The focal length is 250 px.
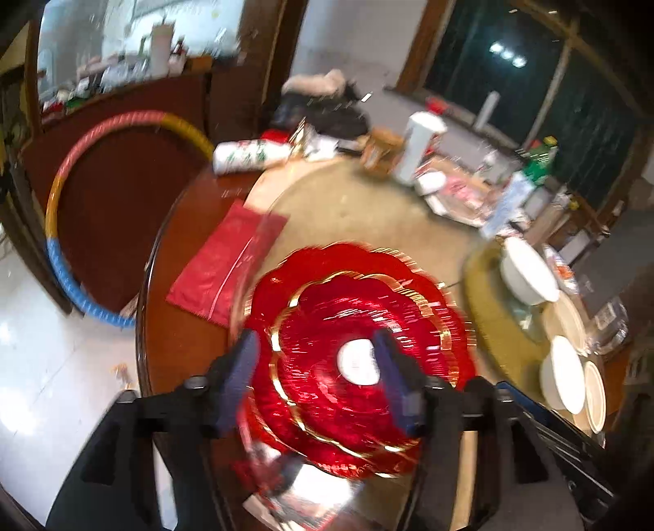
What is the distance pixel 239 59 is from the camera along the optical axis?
1022 millimetres

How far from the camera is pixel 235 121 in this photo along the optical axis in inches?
48.05

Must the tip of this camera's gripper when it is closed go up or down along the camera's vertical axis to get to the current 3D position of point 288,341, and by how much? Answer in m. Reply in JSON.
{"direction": "down", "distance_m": 0.022}

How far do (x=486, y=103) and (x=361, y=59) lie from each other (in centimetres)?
86.4

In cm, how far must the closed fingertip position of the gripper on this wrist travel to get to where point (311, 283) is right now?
9.3

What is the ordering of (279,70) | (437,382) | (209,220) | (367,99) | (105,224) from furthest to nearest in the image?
(367,99) > (279,70) > (105,224) > (209,220) > (437,382)

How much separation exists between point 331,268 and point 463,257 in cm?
32.4

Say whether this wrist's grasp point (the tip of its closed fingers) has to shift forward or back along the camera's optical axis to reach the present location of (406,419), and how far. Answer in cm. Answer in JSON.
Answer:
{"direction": "back", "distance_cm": 6.3}

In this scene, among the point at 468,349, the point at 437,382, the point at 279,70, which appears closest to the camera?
the point at 437,382

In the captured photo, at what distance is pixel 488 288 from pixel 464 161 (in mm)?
1436

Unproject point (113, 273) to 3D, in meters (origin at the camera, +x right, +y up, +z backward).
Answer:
(-0.876, -0.023, -0.842)

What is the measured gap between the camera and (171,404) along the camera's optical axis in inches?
2.46

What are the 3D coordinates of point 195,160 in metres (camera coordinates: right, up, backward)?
(-0.570, 0.511, -1.029)

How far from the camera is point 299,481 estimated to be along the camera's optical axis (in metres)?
0.140

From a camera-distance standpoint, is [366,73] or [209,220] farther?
[366,73]

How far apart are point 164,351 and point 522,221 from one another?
91.1 centimetres

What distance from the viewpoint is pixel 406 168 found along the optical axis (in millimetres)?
473

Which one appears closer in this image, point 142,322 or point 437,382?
point 437,382

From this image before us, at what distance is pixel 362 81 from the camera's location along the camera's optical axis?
1.343 metres

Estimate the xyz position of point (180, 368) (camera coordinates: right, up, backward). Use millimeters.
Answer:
(-128, -97, -204)

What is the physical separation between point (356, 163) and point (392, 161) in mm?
106

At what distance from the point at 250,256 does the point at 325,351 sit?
147 mm

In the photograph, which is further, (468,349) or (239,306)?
(239,306)

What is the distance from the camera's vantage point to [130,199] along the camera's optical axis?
80.8 centimetres

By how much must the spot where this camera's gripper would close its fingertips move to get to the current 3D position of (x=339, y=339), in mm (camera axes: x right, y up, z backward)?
(22, -29, -86)

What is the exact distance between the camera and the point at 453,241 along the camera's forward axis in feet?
1.450

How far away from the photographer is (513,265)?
0.330 metres
